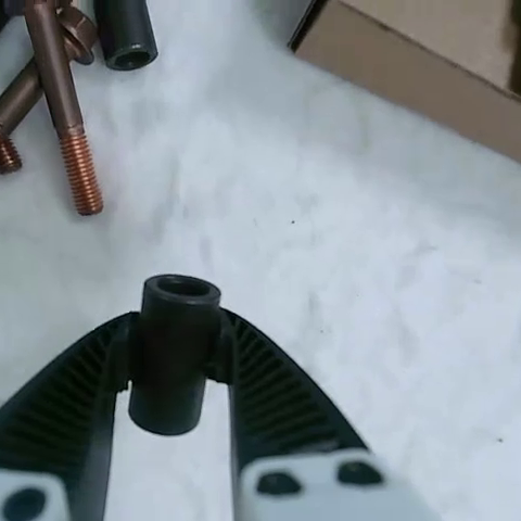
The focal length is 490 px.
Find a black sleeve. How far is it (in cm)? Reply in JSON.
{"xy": [173, 375], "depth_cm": 11.8}
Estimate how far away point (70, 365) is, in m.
0.108
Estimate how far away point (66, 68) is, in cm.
15.6
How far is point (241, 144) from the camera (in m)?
0.177
